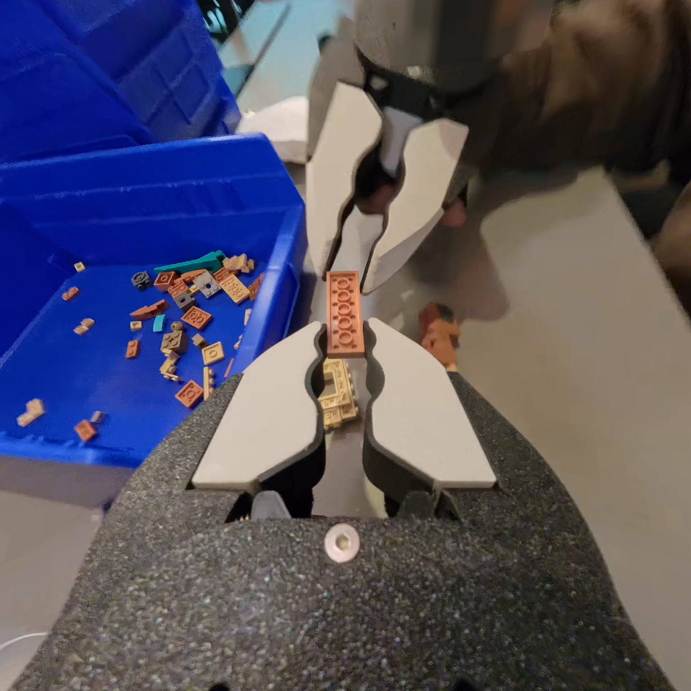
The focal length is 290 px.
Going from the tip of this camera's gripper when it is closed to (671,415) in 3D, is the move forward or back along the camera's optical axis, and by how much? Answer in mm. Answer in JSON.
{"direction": "forward", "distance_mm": 22}

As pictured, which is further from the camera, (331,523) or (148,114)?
(148,114)

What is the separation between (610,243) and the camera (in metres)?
0.231

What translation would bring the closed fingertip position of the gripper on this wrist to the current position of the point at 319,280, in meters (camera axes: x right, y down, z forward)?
(-0.023, -0.049, 0.117)

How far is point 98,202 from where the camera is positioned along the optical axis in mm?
255

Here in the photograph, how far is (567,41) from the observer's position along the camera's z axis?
0.695ft

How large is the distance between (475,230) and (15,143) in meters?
0.403

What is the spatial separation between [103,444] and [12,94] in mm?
269

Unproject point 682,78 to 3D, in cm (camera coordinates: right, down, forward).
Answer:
(24.7, -19.6, 21.3)

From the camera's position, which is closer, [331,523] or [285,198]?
[331,523]

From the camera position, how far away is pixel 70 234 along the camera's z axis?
28.7cm

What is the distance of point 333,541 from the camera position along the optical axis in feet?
0.167

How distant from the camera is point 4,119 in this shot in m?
0.230

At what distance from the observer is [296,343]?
0.356 feet

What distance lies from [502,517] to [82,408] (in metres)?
0.293

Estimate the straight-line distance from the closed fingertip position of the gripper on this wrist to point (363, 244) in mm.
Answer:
157

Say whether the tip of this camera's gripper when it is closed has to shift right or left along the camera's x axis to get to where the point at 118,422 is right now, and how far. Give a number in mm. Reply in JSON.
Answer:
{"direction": "left", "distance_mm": 168}

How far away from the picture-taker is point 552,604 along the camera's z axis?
0.043 m

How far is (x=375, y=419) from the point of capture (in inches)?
3.06

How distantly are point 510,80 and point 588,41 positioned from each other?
0.063 meters

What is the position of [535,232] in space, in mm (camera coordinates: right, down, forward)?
(163, -97, 249)

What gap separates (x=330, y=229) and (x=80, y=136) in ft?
0.852

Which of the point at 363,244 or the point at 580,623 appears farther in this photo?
the point at 363,244

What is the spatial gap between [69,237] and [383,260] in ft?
1.105

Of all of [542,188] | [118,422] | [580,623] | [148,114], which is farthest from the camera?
[542,188]

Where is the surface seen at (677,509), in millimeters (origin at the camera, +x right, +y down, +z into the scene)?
(166, 82, 145)

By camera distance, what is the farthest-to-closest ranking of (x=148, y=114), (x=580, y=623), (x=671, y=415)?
(x=148, y=114)
(x=671, y=415)
(x=580, y=623)
